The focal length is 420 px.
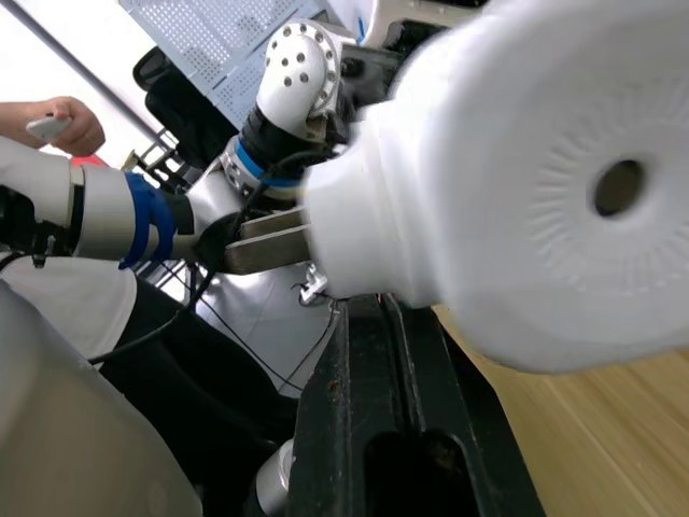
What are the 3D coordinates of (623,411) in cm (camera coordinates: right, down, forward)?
(19.5, 10.7, 28.9)

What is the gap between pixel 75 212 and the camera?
26.0 centimetres

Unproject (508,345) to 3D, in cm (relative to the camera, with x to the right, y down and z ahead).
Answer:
(2.6, 1.4, 6.7)

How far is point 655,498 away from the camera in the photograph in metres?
0.252

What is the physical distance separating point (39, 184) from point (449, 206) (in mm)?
276

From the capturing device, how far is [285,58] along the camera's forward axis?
26.3 cm

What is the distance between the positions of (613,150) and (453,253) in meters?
0.028

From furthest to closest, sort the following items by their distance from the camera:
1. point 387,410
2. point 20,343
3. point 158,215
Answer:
point 158,215
point 20,343
point 387,410

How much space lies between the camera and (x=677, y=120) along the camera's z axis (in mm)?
60

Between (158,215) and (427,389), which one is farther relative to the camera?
(158,215)

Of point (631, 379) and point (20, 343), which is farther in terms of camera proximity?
point (631, 379)

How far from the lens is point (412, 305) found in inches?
2.73

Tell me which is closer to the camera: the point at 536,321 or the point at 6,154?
the point at 536,321

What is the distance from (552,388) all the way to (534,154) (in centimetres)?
32.2

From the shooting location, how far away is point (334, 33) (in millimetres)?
266

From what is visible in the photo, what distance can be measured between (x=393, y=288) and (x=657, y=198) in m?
0.044

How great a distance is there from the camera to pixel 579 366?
6.9cm

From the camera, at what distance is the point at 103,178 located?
0.278 m

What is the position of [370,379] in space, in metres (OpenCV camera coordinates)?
(0.004, 0.018, 0.062)

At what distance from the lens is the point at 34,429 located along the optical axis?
0.202 meters

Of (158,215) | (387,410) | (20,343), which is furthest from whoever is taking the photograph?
(158,215)

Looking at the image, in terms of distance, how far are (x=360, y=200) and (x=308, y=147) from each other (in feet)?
0.794
